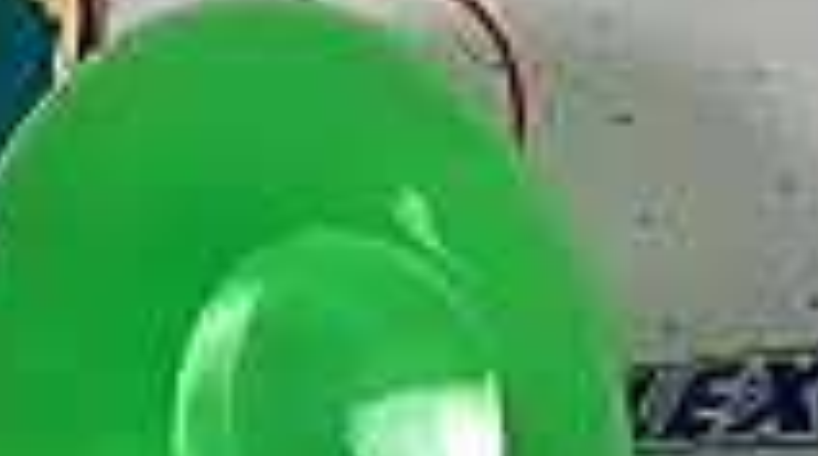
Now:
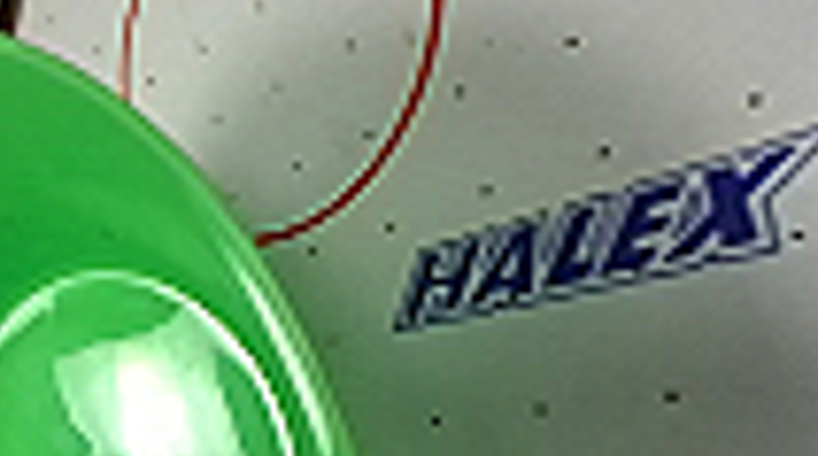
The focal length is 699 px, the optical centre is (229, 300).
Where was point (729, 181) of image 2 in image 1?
[788, 373]
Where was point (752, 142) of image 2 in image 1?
[810, 342]
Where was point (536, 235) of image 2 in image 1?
hidden
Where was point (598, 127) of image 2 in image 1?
[665, 302]
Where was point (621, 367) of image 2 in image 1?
out of view
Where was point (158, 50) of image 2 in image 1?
hidden
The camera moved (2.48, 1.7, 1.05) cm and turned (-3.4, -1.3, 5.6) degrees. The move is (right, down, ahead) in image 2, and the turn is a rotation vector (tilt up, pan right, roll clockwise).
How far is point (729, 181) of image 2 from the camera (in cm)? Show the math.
In image 1: (788, 373)
Lens distortion: small
With the camera's turn undone = (788, 373) rotated by (3.4, 1.3, -5.6) degrees = (816, 276)
Parallax in y = 276 - 181 = 95 px
Pixels from centre = 276 - 300 = -24 px
Depth = (focal length * move down - pixels from centre * move ahead) / parallax = (699 * 1.7 - (-24) * 1.05) / 95 = (1188.3 - (-25.2)) / 95 = 1213.5 / 95 = 12.8 cm
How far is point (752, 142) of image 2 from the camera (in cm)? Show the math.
In image 1: (810, 342)
Lens distortion: small
With the camera's turn undone = (810, 342) rotated by (3.4, 1.3, -5.6) degrees = (837, 242)
Parallax in y = 242 - 142 = 100 px
Pixels from centre = 242 - 300 = -58 px
Depth = (focal length * move down - pixels from centre * move ahead) / parallax = (699 * 1.7 - (-58) * 1.05) / 100 = (1188.3 - (-60.9)) / 100 = 1249.2 / 100 = 12.5 cm
